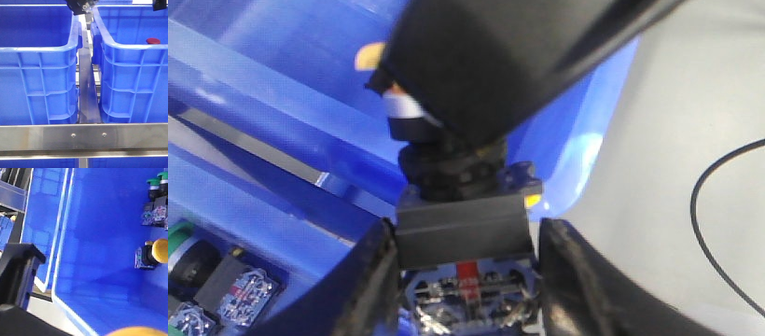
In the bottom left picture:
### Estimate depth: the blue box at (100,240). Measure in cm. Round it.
58 centimeters.

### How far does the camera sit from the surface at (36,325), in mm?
168 millimeters.

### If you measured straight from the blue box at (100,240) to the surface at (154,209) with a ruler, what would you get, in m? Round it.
0.10 meters.

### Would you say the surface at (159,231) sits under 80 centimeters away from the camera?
Yes.

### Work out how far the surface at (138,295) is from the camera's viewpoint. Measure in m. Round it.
0.60 meters.

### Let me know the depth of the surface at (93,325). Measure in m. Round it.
0.38 meters.

